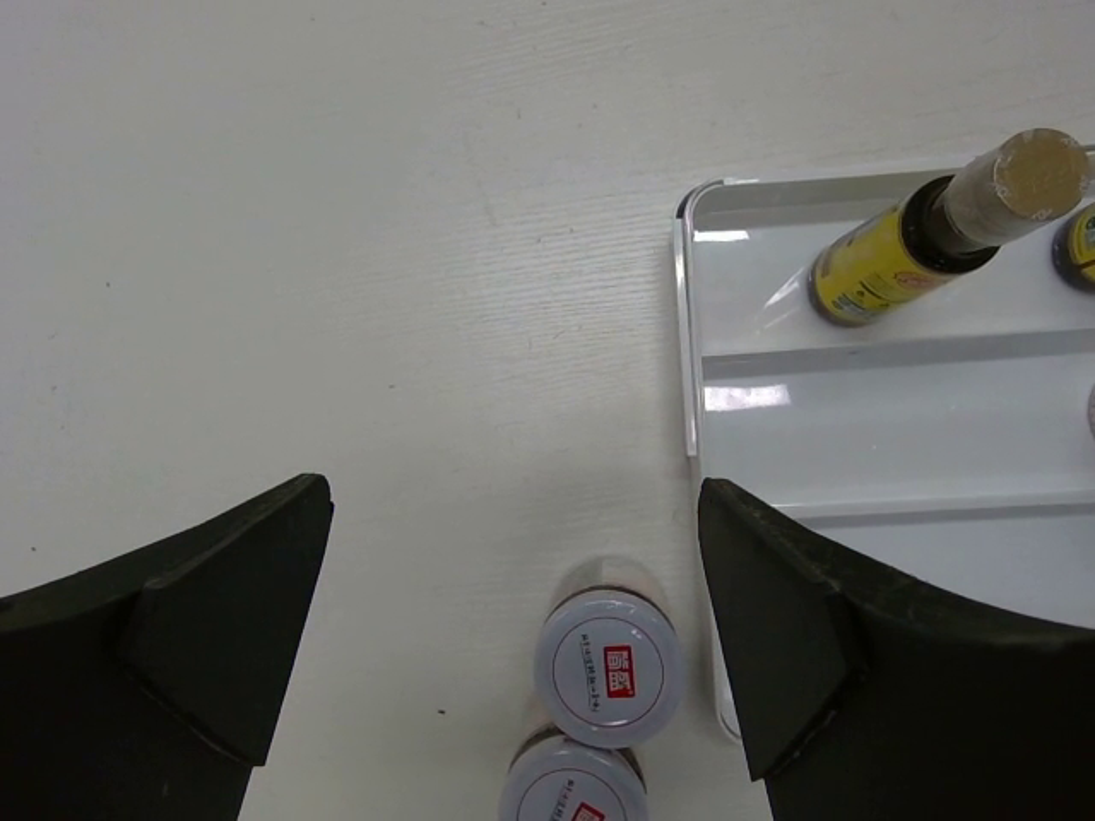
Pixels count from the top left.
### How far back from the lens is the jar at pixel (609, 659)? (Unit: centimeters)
about 27 cm

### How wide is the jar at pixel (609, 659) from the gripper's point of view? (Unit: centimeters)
about 6 cm

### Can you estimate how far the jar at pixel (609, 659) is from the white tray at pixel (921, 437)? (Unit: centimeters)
about 20 cm

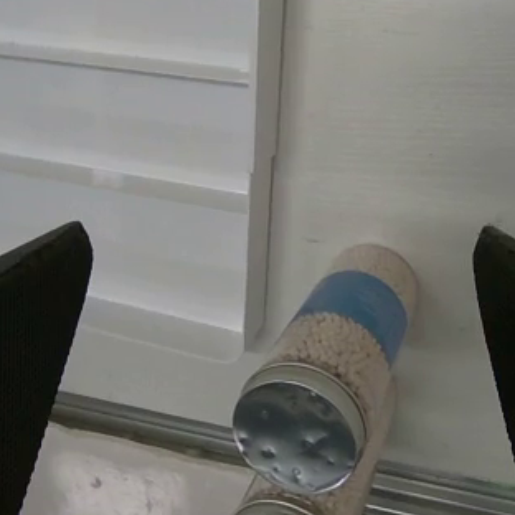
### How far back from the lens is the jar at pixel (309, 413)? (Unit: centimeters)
about 27 cm

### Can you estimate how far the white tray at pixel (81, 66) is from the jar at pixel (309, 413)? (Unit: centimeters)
about 27 cm

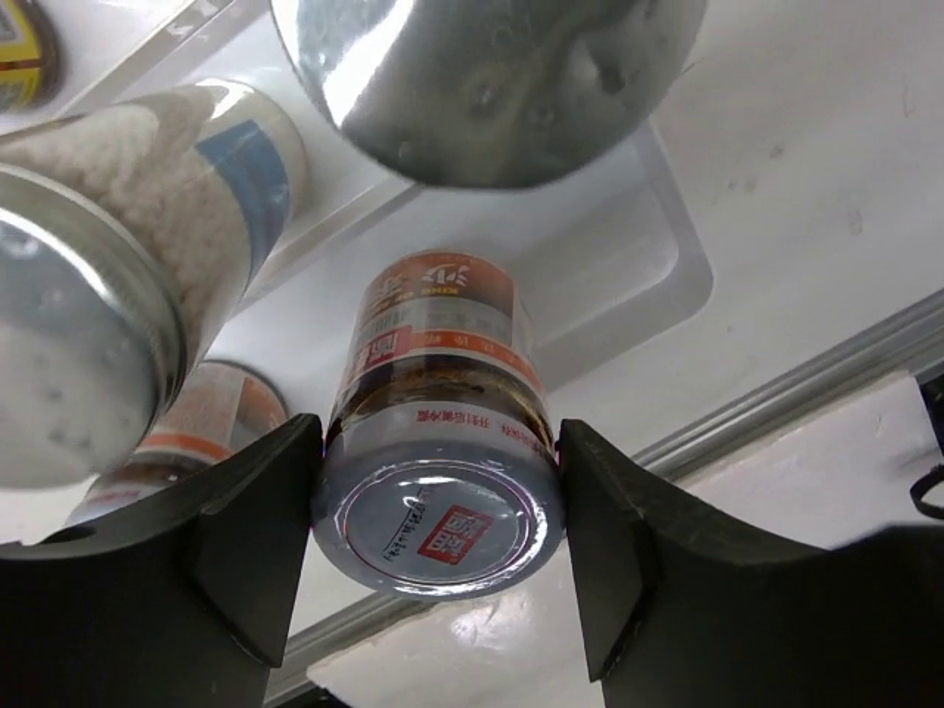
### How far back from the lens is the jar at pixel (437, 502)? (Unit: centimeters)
about 13 cm

